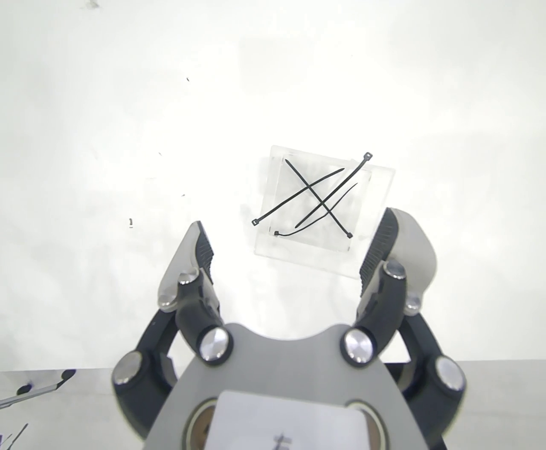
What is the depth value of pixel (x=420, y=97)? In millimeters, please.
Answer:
161
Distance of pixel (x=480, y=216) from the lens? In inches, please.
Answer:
7.0
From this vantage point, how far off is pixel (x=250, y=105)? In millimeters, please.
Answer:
179
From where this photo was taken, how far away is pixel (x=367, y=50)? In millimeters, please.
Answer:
158
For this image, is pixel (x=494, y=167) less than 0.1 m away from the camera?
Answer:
No.
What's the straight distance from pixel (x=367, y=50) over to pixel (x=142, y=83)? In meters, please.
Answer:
0.210
